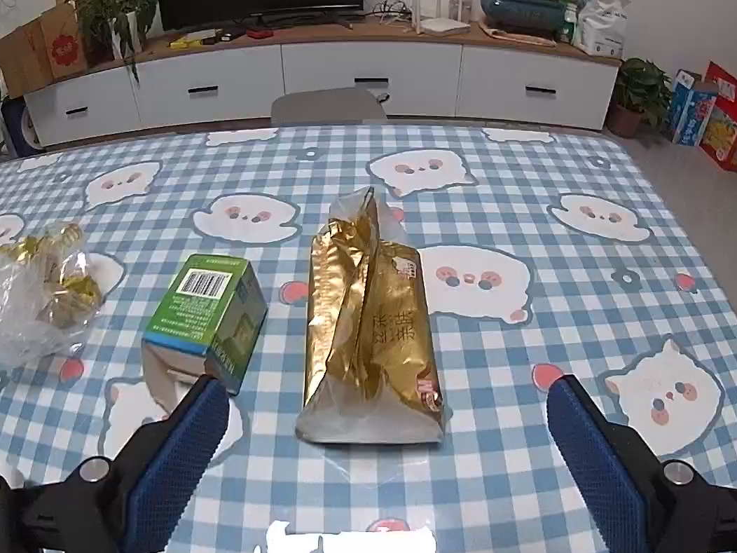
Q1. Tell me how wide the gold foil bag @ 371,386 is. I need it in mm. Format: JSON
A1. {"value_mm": 79}

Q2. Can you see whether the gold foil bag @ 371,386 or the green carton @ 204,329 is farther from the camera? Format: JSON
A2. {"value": "green carton"}

